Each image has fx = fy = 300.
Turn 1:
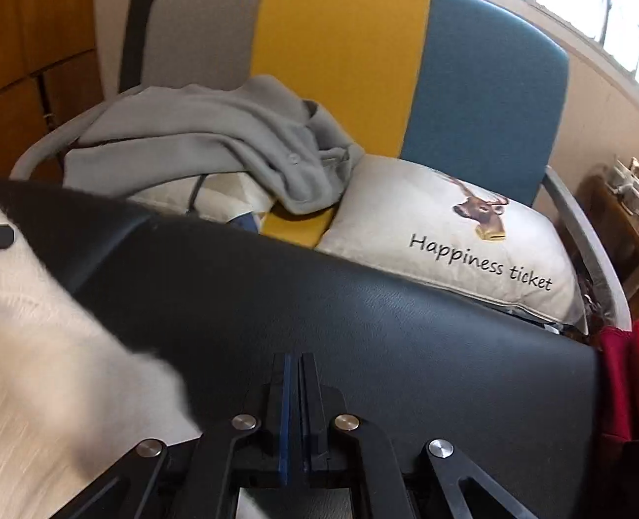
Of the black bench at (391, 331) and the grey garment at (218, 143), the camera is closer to the black bench.
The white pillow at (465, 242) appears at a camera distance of forty-three centimetres.
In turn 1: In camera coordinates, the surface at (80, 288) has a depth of nineteen centimetres.
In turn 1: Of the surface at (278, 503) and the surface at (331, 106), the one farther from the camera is the surface at (331, 106).
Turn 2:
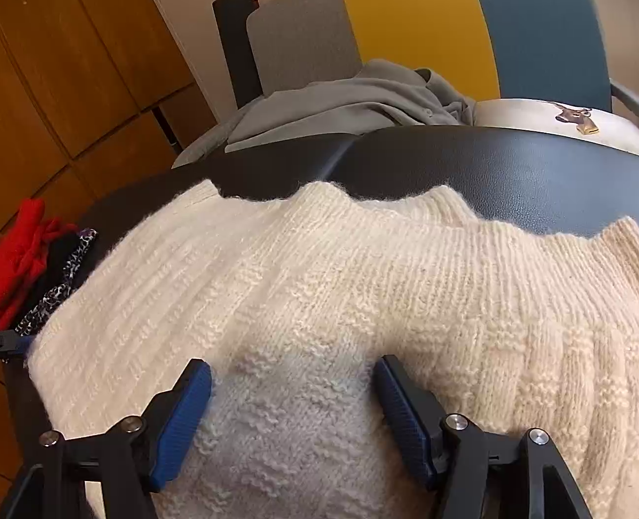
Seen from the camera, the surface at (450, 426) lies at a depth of seven centimetres.
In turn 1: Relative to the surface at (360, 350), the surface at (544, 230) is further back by twenty-eight centimetres.
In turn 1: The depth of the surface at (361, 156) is sixty-one centimetres.
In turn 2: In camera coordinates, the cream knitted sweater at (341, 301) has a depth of fourteen centimetres.
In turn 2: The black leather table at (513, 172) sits twenty-two centimetres from the camera.
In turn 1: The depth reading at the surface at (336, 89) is sixty centimetres.
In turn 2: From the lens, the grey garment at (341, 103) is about sixty-three centimetres away.
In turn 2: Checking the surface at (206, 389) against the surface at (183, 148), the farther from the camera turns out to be the surface at (183, 148).
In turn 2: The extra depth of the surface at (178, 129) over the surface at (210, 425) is one hundred eight centimetres.
